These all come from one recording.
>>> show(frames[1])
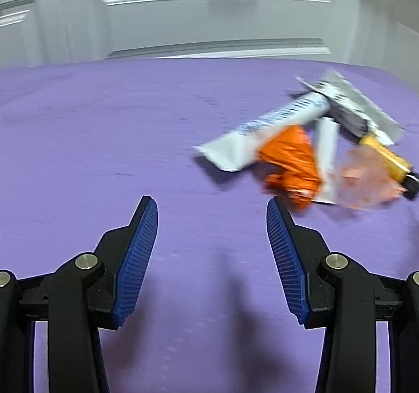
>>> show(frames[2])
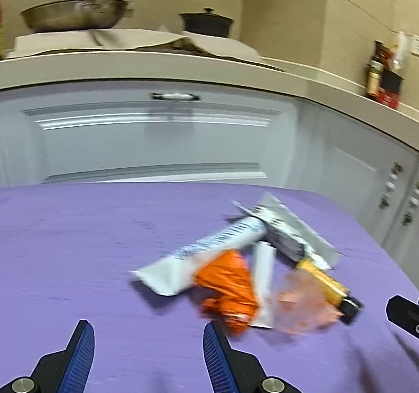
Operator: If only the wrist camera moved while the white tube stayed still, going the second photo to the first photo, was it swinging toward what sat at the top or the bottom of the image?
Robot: the bottom
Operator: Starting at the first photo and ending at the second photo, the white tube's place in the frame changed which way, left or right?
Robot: left
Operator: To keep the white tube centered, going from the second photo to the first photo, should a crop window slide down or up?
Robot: up
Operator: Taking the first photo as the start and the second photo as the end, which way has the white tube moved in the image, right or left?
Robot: left
